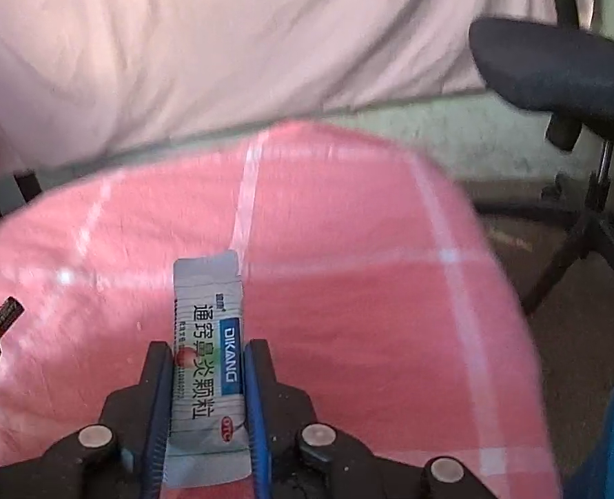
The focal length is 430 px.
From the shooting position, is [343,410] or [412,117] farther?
[412,117]

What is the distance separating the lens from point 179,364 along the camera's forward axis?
11.5 cm

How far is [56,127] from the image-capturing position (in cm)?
109.0

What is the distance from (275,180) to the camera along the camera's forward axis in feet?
0.824

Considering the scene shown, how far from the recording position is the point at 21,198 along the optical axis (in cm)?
128.2

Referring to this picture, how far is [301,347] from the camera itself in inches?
6.25

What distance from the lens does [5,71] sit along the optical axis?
0.959 meters

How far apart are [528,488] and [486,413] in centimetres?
3.1

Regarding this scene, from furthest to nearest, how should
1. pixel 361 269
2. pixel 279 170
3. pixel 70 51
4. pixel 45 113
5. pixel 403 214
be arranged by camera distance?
pixel 45 113 > pixel 70 51 > pixel 279 170 > pixel 403 214 > pixel 361 269

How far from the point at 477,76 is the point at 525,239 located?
1.381 feet

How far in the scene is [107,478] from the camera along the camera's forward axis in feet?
0.210

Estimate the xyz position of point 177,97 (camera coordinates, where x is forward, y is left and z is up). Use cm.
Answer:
(106.5, 33.9, 41.9)

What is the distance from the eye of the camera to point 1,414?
5.39 inches

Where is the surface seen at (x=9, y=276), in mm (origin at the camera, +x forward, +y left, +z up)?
(220, 187, -17)

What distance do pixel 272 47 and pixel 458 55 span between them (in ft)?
1.566

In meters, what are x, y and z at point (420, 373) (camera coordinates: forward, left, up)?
(0.141, -0.042, -0.042)

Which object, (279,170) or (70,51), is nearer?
(279,170)

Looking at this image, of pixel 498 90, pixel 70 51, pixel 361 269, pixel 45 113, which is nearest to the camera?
pixel 361 269

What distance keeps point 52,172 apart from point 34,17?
1.830 ft

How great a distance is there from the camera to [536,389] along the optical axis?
13.9cm

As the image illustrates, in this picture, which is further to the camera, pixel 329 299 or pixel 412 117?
pixel 412 117

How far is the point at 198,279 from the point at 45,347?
0.326 ft

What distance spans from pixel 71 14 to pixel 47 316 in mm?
1101
